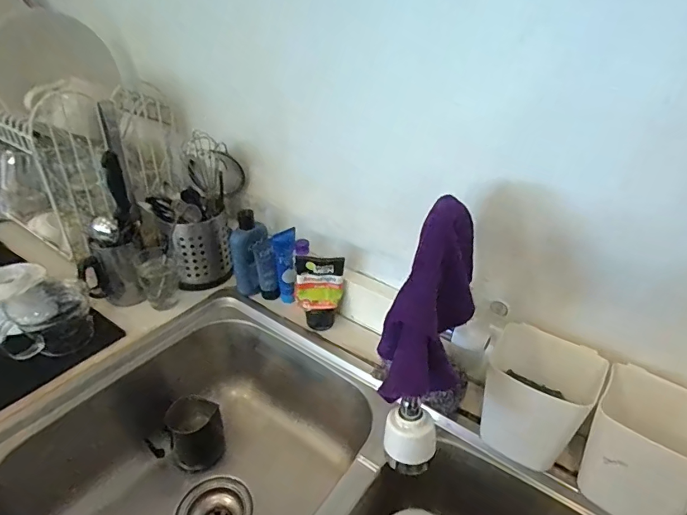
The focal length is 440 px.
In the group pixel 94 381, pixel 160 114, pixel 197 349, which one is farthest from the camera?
pixel 160 114

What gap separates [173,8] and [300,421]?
2.424 ft

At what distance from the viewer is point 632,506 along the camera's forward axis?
0.445 m

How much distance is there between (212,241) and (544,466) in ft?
1.982

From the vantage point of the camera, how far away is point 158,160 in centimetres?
85.5

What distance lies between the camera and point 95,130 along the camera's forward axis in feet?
2.460

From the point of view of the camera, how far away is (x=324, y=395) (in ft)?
2.625

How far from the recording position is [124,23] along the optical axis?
78.6cm

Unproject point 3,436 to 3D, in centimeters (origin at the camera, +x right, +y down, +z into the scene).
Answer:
(-43.6, 22.9, 56.5)

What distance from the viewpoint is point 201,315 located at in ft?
2.507

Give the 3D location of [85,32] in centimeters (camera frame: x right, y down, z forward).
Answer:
(-50.9, -44.5, 87.1)

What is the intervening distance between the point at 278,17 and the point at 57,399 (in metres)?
0.644

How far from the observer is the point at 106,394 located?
0.652m

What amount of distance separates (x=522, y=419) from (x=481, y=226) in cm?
23.4

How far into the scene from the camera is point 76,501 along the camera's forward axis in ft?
2.015

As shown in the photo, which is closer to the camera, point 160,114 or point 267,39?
point 267,39

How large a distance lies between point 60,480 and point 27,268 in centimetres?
33.9

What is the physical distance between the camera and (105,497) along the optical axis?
641mm

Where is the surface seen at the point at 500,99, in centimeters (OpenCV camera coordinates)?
(23.5, -23.6, 66.1)

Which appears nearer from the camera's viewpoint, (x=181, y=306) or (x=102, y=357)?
(x=102, y=357)

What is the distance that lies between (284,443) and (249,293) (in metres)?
0.277

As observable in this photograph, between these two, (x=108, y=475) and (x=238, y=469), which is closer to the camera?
(x=108, y=475)

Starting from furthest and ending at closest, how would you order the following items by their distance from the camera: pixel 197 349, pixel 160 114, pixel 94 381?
pixel 160 114
pixel 197 349
pixel 94 381
